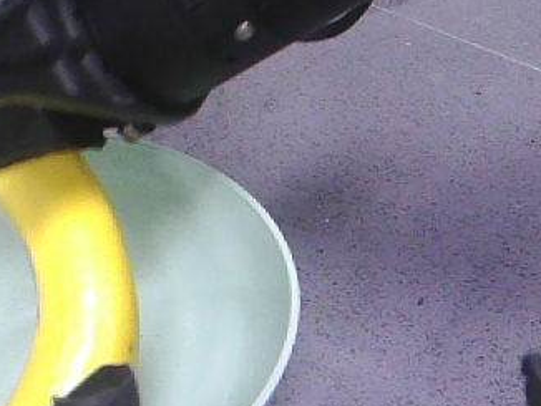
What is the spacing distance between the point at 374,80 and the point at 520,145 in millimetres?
118

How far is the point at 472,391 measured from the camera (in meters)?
0.40

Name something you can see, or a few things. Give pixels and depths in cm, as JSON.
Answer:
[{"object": "banana", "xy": [83, 275], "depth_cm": 30.9}, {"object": "bowl", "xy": [214, 275], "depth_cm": 37.2}]

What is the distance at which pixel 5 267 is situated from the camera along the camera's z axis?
1.298ft

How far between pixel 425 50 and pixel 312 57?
9.4cm

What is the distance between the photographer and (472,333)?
1.408ft

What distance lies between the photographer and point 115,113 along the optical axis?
27.4cm

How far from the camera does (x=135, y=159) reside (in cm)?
38.0

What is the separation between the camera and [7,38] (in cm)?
26.3

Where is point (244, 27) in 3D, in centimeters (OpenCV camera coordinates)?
(-0.8, -5.4, 25.5)

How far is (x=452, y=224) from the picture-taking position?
0.49 metres

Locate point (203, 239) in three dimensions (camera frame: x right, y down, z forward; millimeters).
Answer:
(-30, 17, 371)

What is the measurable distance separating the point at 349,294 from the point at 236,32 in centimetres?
21.9

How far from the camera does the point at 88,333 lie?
299 millimetres

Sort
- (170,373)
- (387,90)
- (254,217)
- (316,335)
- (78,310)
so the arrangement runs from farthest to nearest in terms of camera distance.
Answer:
1. (387,90)
2. (316,335)
3. (170,373)
4. (254,217)
5. (78,310)

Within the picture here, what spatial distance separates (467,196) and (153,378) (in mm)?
242

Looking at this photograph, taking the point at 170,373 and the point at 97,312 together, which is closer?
the point at 97,312
